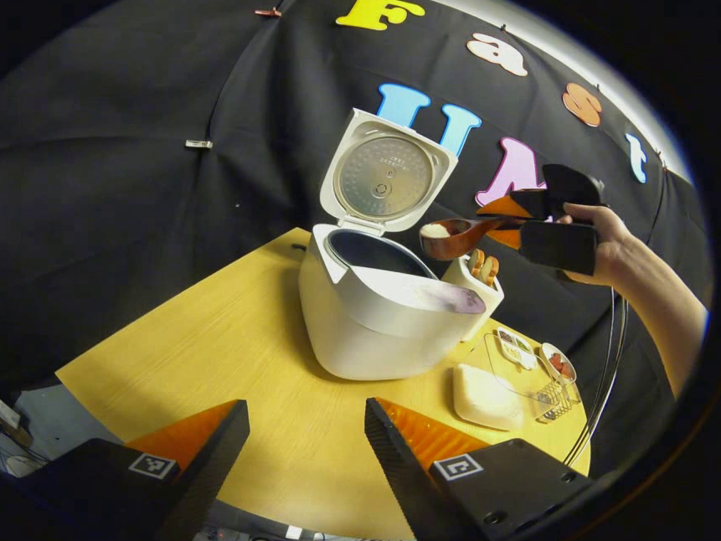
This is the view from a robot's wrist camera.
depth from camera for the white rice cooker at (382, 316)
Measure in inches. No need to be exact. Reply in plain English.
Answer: By my estimate, the white rice cooker at (382, 316) is 11 inches from the camera.
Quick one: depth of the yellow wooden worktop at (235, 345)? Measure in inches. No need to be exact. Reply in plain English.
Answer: The distance from the camera to the yellow wooden worktop at (235, 345) is 13 inches.
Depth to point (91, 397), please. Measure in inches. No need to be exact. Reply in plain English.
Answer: Point (91, 397) is at a depth of 6 inches.
